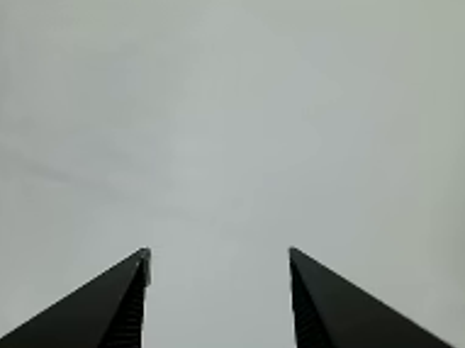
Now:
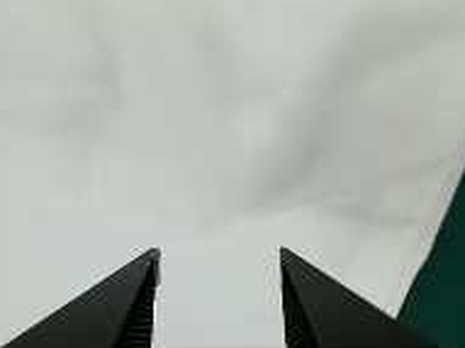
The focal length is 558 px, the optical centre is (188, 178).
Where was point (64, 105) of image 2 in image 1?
[210, 23]
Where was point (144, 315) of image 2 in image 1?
on the gripper
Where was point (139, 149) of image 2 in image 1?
[265, 57]
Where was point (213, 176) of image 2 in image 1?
[323, 78]
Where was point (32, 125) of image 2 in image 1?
[183, 40]
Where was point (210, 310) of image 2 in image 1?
[313, 205]
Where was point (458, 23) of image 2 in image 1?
out of view
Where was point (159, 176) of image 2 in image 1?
[279, 80]
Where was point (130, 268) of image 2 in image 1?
on the gripper
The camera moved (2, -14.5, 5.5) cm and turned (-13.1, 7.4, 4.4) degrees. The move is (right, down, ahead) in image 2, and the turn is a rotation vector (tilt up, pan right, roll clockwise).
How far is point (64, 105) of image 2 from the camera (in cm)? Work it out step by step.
In image 1: (210, 23)
Lens distortion: small
Without the rotation = (210, 23) rotated by (13.1, -7.4, -4.4) degrees = (118, -126)
Shift in y = -126 - 105 = -231 px
Pixels from centre = -126 - 178 = -304 px
Depth = (focal length * move down - pixels from centre * move ahead) / shift = (558 * (-14.5) - (-304) * 5.5) / (-231) = (-8091 - (-1672)) / (-231) = -6419 / (-231) = 27.8 cm
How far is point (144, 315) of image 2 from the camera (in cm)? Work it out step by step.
In image 1: it moves with the camera, so can't triangulate
Depth by eye ≈ 15.0 cm
